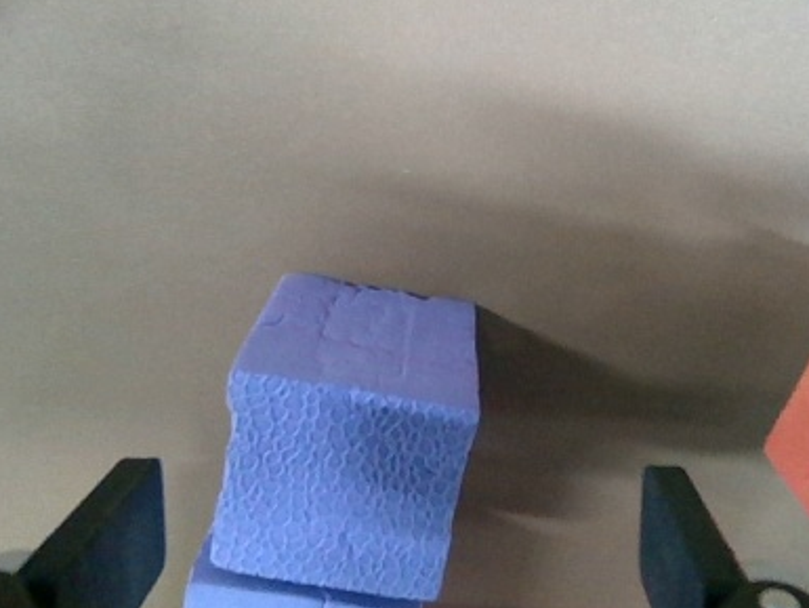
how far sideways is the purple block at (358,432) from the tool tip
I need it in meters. left: 0.012 meters
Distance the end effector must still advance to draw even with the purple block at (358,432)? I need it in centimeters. roughly 2.5 centimeters
